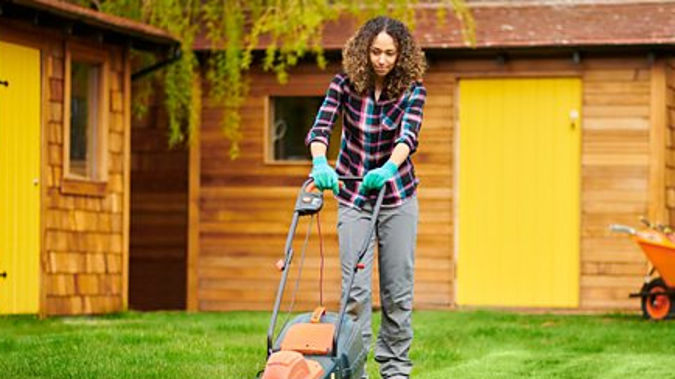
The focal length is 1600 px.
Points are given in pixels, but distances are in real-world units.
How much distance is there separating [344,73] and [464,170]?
8.72 m

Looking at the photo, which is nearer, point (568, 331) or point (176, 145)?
point (568, 331)

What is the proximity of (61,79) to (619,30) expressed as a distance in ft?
17.9

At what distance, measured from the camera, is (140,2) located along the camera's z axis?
636 inches

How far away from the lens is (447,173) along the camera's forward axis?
16179 millimetres

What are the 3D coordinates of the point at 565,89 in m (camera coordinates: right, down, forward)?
(2.27, -1.00, 15.95)

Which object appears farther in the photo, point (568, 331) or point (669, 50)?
point (669, 50)

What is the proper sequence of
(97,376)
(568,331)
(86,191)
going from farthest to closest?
(86,191) → (568,331) → (97,376)

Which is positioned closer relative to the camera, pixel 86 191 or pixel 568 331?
pixel 568 331

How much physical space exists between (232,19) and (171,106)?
4.23ft

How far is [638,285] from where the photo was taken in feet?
51.0

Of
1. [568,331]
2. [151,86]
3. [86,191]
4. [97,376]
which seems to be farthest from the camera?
[151,86]

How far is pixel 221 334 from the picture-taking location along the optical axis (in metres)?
11.2

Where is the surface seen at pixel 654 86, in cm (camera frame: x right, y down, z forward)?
(311, -102, 1571)

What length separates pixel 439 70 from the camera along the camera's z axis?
16.3 meters

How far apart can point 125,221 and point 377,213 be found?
832cm

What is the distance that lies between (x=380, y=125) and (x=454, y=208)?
28.8 ft

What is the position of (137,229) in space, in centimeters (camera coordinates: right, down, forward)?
(-223, 44, 1787)

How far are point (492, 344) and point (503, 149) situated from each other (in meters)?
5.49

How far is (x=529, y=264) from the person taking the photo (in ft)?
52.3

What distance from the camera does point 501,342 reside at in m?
11.0

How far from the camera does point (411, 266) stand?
756cm

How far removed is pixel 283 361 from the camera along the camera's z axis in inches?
258
